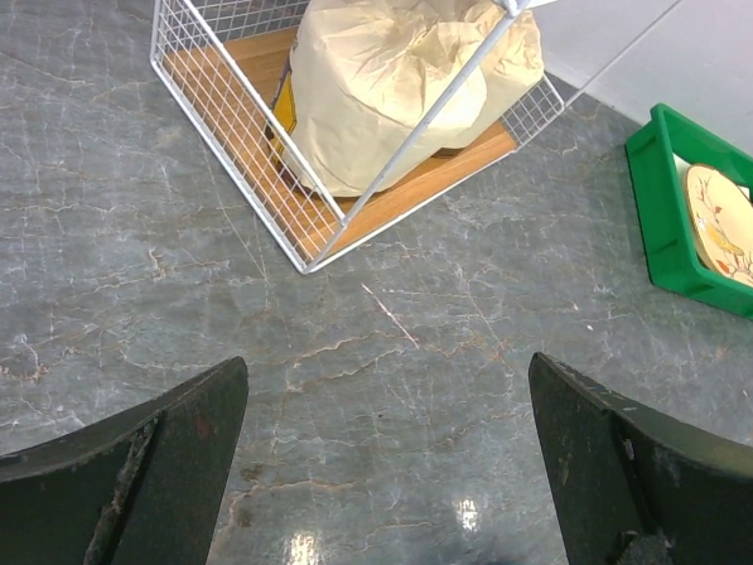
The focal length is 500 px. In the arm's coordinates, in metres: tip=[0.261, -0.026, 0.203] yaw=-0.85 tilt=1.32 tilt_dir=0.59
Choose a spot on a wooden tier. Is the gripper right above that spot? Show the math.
Wooden tier: at (204, 72)
Where the gripper would land: (249, 446)
Error right in the picture ≈ -0.068 m
Error up in the picture ≈ 0.268 m
Picture right, in the arm's axes = (cos(yaw), sin(yaw)) = (cos(-0.85), sin(-0.85)) = (0.660, -0.751)
Picture up, in the arm's axes = (-sin(yaw), cos(yaw)) = (0.751, 0.660)
Move = error right × picture right + error up × picture up = -0.068 × (0.660, -0.751) + 0.268 × (0.751, 0.660) = (0.156, 0.228) m
Target = tip + move = (0.261, -0.026) + (0.156, 0.228) = (0.417, 0.202) m
Distance to move = √(0.156² + 0.228²) = 0.276 m
Lined up (within 0.02 m)? 0.276 ≥ 0.02, so no
